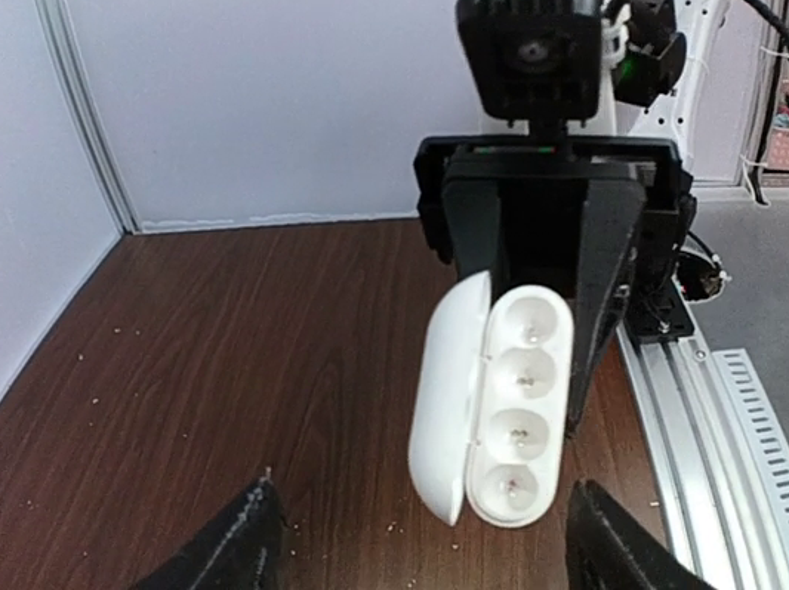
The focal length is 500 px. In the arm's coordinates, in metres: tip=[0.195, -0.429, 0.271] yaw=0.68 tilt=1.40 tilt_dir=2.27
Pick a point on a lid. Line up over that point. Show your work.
Lid: pixel (446, 401)
Going straight down, the gripper lands: below the image
Error right in the image: about 0.005 m
Error up in the image: about 0.029 m
Image right, in the arm's axes = (cos(yaw), sin(yaw)) = (cos(0.68), sin(0.68)) = (0.778, 0.629)
Image up, in the arm's axes = (-sin(yaw), cos(yaw)) = (-0.629, 0.778)
Move = error right * image right + error up * image up = 0.005 * (0.778, 0.629) + 0.029 * (-0.629, 0.778) = (-0.014, 0.026) m
Goal = tip + move = (0.195, -0.429) + (-0.014, 0.026) = (0.181, -0.403) m
Distance to move = sqrt((-0.014)^2 + 0.026^2) = 0.030 m
Lined up already (within 0.02 m)? 0.030 >= 0.02, so no
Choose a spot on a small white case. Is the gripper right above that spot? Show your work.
Small white case: pixel (489, 420)
Going straight down, the gripper lands: below the image
Error right in the image: about 0.015 m
Error up in the image: about 0.030 m
Image right, in the arm's axes = (cos(yaw), sin(yaw)) = (cos(0.68), sin(0.68)) = (0.778, 0.629)
Image up, in the arm's axes = (-sin(yaw), cos(yaw)) = (-0.629, 0.778)
Move = error right * image right + error up * image up = 0.015 * (0.778, 0.629) + 0.030 * (-0.629, 0.778) = (-0.007, 0.033) m
Goal = tip + move = (0.195, -0.429) + (-0.007, 0.033) = (0.188, -0.396) m
Distance to move = sqrt((-0.007)^2 + 0.033^2) = 0.034 m
Lined up (within 0.02 m)? 0.034 >= 0.02, so no
